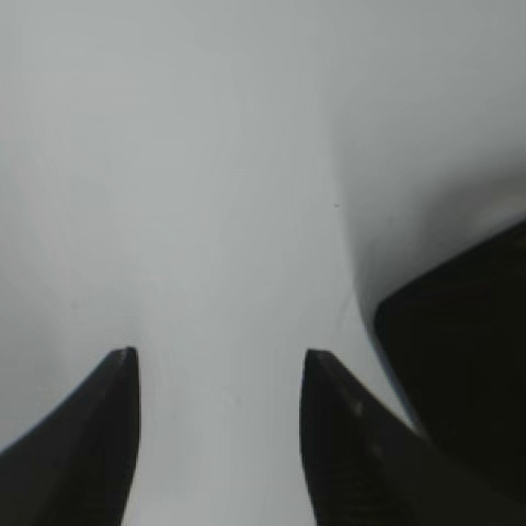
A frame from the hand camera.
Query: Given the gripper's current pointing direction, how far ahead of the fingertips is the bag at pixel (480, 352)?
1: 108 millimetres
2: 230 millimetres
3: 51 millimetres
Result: 1
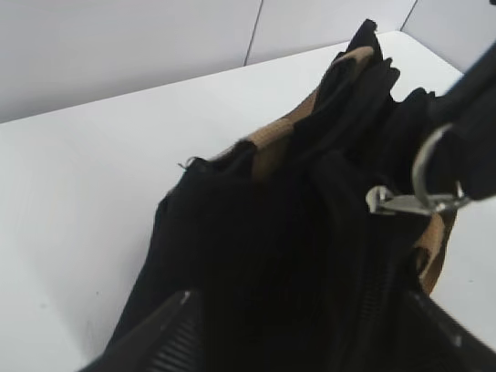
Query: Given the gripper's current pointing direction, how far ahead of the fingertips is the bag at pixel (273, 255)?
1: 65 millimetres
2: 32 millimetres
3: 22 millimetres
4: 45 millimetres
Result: 1
